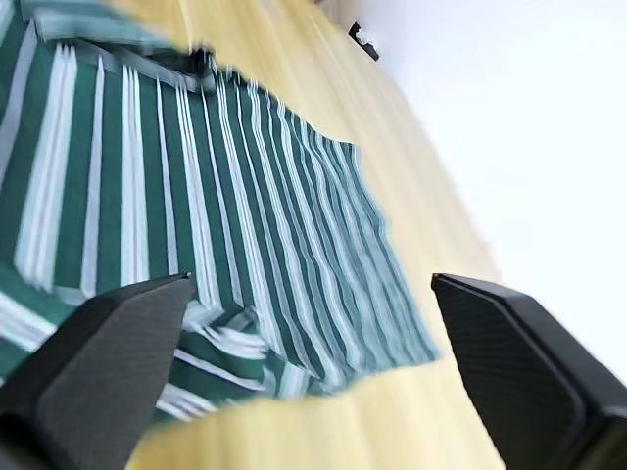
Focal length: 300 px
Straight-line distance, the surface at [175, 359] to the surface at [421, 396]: 19.8 centimetres.
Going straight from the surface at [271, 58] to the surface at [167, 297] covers 41.7 centimetres.
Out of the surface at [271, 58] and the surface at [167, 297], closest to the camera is the surface at [167, 297].
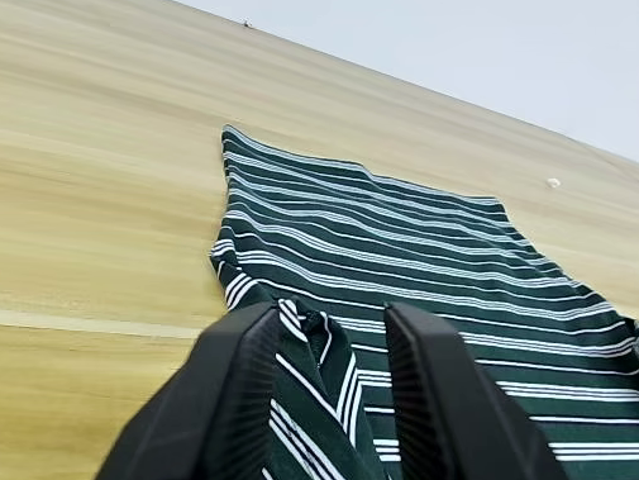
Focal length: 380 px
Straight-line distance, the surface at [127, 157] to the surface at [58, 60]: 15.3 centimetres.
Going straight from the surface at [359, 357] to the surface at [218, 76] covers 38.2 centimetres.
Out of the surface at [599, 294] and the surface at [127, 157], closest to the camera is the surface at [127, 157].
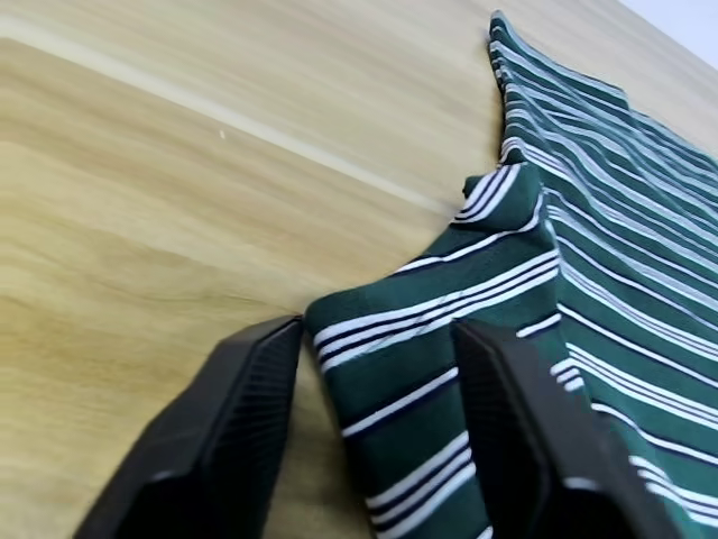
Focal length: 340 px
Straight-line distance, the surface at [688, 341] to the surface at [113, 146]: 24.7 centimetres.
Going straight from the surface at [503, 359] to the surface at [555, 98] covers 25.1 centimetres.
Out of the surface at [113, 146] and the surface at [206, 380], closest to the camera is the surface at [206, 380].
